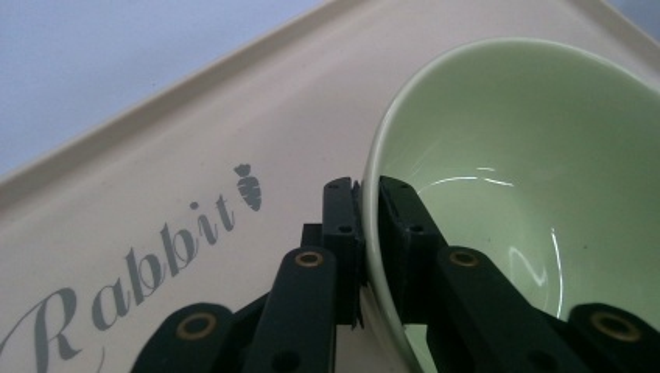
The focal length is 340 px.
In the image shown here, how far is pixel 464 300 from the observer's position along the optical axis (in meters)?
0.055

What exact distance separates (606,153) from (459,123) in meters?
0.044

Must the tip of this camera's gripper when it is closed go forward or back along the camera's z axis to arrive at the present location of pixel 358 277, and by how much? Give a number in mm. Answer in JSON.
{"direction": "back", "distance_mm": 39}

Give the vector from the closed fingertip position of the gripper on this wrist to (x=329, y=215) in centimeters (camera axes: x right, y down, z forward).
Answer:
(-1.0, -0.1, -3.2)

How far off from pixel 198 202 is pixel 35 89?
0.079 metres

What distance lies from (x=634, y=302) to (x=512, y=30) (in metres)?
0.169

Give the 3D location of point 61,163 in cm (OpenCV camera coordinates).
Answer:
(-9.1, -0.8, 11.4)

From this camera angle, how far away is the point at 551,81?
9.7cm

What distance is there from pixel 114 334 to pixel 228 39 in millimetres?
130

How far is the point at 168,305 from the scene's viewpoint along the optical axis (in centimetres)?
11.2

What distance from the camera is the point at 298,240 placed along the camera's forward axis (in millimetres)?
129

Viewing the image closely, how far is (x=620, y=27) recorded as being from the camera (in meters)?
0.219

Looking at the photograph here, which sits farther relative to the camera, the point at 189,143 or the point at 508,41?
the point at 189,143

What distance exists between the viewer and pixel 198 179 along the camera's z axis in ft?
0.425

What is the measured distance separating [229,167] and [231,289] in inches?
1.85

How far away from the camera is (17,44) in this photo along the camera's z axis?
136mm

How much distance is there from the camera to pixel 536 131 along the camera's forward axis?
112 millimetres

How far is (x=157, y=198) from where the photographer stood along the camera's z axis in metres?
0.124

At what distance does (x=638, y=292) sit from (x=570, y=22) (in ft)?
0.647

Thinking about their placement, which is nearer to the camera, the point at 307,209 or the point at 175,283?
the point at 175,283

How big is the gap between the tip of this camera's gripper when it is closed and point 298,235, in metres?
0.030

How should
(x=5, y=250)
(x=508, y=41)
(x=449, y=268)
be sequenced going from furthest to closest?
1. (x=5, y=250)
2. (x=508, y=41)
3. (x=449, y=268)

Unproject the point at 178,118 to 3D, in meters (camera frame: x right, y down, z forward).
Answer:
(-0.061, -0.027, 0.135)

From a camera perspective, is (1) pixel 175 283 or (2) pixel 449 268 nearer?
(2) pixel 449 268

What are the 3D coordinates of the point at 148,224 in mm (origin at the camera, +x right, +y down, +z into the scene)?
(-65, 13, 120)

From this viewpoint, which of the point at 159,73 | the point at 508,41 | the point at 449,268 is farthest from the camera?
the point at 159,73

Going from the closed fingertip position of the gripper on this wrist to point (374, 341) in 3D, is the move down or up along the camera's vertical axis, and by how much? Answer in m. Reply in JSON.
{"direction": "down", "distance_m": 0.046}
